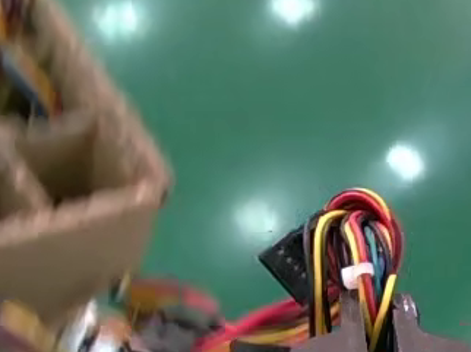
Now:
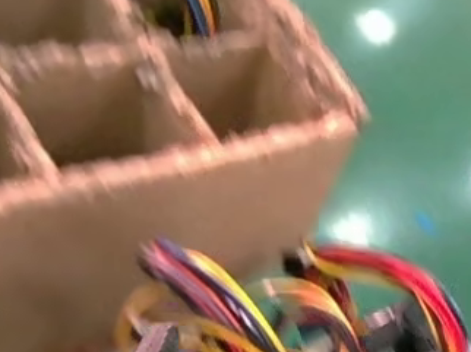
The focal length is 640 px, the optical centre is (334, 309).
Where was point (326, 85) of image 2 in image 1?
[140, 157]
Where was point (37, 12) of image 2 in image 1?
out of view
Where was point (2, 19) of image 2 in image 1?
out of view
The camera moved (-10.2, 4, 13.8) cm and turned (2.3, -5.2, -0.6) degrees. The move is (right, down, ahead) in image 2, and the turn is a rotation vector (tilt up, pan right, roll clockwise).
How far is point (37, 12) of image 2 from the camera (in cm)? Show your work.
Same point in image 1: out of view, so can't triangulate
Depth ≈ 40.4 cm
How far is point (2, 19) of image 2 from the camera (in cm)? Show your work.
Same point in image 1: out of view, so can't triangulate
Depth ≈ 39.3 cm
